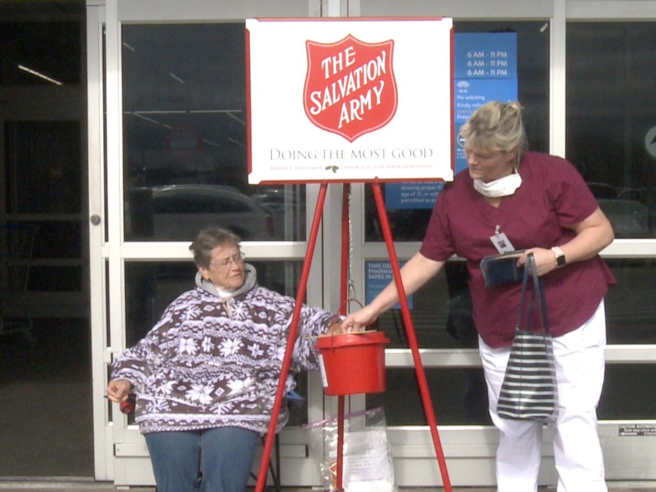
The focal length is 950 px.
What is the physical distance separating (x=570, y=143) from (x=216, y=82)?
5.08 ft

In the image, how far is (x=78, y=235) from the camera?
9.46 m

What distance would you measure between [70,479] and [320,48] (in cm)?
238

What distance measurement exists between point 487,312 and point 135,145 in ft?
5.64

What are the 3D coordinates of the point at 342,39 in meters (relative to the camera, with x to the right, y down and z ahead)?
(0.05, -0.71, 3.27)

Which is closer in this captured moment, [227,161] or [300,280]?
[300,280]

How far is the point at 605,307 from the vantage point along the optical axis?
4.14 metres

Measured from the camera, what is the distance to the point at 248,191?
13.6ft

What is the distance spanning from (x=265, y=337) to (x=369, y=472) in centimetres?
73

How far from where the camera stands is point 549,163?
10.6 feet

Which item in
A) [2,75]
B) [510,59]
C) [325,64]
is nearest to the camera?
[325,64]

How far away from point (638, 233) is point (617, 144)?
1.30 ft

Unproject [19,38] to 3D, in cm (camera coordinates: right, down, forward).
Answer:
(-302, -203, 936)

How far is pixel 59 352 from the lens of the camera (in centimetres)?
767

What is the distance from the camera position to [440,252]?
345 centimetres

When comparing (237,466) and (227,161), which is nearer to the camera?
(237,466)

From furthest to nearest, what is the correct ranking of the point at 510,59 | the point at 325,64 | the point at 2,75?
the point at 2,75, the point at 510,59, the point at 325,64

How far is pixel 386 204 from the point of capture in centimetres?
408

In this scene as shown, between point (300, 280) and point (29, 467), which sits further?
point (29, 467)

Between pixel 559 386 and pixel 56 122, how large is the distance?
735 cm

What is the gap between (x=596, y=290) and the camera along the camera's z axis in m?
3.27

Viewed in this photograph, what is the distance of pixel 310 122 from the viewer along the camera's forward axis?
129 inches

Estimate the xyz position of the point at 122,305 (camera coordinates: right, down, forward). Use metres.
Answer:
(-0.89, 0.26, 4.12)
